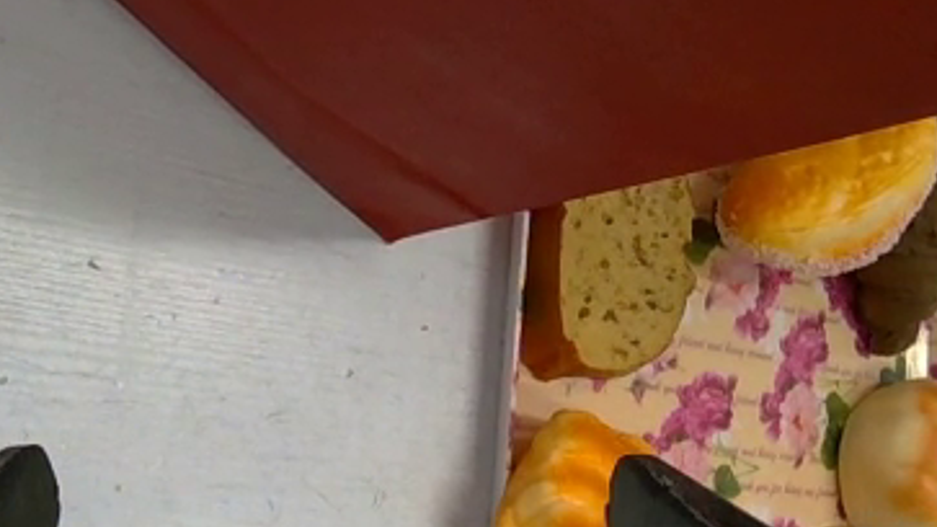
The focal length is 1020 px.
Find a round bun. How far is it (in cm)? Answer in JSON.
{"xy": [822, 210], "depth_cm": 39.6}
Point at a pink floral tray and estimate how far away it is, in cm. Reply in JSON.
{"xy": [747, 401], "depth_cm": 44.9}
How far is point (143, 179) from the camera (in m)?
0.31
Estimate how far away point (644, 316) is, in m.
0.39
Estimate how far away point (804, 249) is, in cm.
40.0
